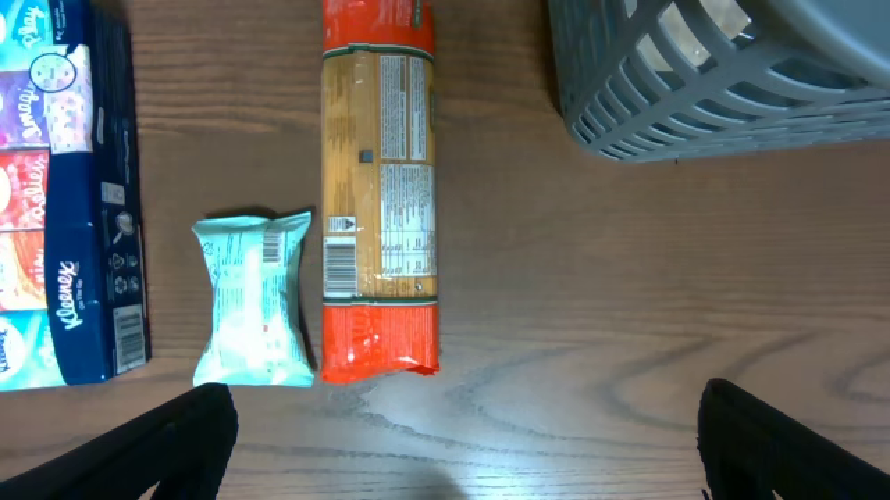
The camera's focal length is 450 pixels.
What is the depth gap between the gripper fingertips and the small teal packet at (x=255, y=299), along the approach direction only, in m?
about 0.198 m
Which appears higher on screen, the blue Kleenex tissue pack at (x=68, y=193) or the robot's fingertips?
the blue Kleenex tissue pack at (x=68, y=193)
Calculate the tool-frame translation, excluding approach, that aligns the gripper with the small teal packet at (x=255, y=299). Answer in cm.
13.5 cm left and 9.8 cm down
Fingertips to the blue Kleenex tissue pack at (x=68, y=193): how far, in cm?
about 32.5 cm
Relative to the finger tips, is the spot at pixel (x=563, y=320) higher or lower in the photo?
higher
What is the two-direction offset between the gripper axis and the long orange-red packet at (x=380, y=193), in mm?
48 mm left and 32 mm down
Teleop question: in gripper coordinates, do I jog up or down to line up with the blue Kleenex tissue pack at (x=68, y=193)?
down
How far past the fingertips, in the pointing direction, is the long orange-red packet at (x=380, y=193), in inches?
about 9.2 in
